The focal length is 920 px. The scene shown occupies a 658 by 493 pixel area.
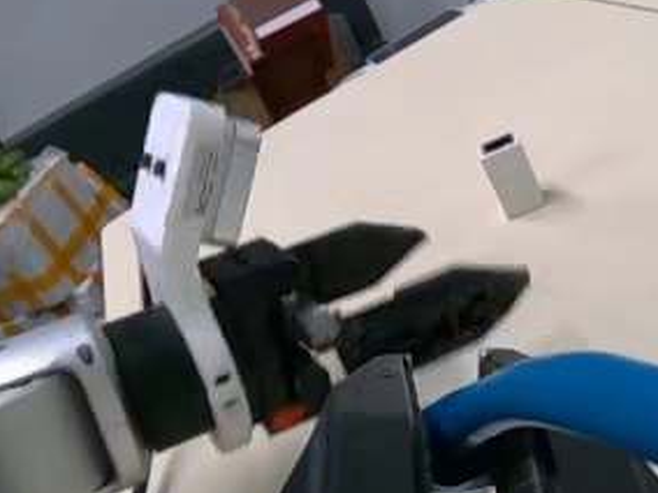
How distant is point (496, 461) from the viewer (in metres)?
0.081

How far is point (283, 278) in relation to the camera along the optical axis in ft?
0.915

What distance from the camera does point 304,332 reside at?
28.0cm

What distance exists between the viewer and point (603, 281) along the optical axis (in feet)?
1.091

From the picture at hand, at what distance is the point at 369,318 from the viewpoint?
29.9cm

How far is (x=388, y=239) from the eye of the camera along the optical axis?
33.0 cm

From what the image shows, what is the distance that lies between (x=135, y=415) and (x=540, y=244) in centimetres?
18.4

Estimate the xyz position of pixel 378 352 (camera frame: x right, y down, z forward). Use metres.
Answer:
(0.017, 0.036, 0.296)

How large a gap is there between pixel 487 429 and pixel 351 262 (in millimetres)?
245

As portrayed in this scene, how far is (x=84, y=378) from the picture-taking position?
0.898 feet

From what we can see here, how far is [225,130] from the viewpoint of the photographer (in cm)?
25.9

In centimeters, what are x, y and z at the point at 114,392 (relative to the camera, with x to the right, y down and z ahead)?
(-6.5, 4.5, 27.7)

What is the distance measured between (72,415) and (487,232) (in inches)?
8.23

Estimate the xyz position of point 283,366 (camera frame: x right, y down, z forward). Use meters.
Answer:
(-0.014, 0.039, 0.285)

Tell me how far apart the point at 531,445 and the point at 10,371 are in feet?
0.761

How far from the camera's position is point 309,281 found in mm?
312
